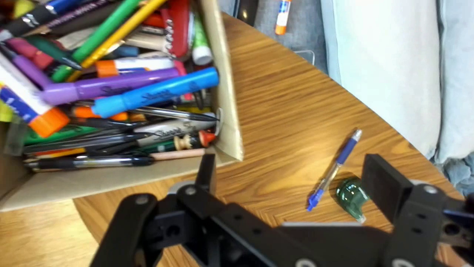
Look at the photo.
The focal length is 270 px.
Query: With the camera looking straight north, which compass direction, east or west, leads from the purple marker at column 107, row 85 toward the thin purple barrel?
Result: West.
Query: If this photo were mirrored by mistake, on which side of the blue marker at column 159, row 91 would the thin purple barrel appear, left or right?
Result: Right.
